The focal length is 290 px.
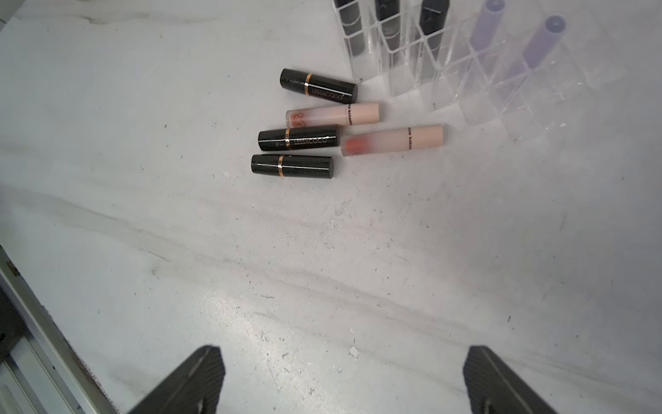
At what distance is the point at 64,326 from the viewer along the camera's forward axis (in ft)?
1.034

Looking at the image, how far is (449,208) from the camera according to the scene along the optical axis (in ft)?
0.822

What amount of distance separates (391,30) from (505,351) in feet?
0.862

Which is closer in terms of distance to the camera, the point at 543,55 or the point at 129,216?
the point at 543,55

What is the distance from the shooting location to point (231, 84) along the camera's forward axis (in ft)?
1.069

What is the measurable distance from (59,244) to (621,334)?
0.540 meters

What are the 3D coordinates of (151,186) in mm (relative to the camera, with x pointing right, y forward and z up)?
(-197, 324, 22)

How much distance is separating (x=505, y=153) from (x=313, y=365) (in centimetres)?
24.4

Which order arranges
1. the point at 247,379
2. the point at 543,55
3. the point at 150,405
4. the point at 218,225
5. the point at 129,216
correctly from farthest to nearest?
the point at 129,216 → the point at 218,225 → the point at 247,379 → the point at 543,55 → the point at 150,405

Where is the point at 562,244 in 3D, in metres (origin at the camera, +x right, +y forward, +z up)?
(0.189, 0.226, -0.028)

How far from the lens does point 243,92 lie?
1.052 feet

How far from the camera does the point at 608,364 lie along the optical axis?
0.678ft

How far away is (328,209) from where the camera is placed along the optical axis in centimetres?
27.5

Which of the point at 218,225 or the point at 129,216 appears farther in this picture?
the point at 129,216

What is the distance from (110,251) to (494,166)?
0.397 meters

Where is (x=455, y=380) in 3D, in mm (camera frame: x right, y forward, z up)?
(100, 227, -129)

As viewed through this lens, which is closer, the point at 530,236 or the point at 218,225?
the point at 530,236

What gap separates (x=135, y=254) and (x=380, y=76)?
309mm

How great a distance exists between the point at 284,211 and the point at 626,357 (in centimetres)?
29.3

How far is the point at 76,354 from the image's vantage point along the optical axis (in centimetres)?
31.0

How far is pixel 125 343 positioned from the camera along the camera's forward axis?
0.297 m

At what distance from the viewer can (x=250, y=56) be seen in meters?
0.327

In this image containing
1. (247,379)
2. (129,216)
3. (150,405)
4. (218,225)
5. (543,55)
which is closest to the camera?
(150,405)
